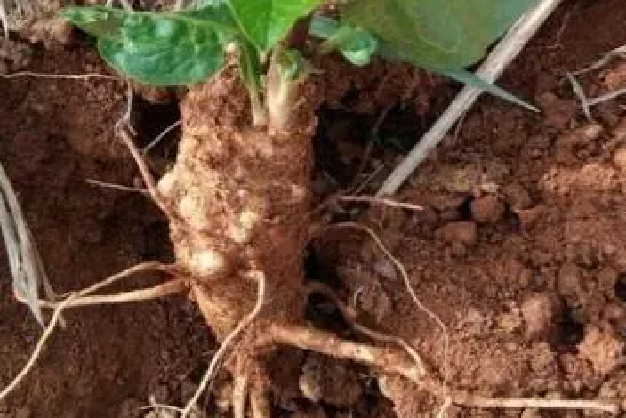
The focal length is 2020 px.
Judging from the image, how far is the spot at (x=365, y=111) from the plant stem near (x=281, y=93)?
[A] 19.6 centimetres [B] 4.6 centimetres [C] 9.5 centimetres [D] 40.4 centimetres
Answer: C
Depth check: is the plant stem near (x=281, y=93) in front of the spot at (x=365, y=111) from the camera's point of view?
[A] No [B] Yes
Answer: B
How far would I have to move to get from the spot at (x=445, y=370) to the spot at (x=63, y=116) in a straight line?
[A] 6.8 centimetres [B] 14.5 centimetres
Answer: B
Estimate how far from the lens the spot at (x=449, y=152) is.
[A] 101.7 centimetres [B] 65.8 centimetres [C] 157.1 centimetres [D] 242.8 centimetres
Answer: B
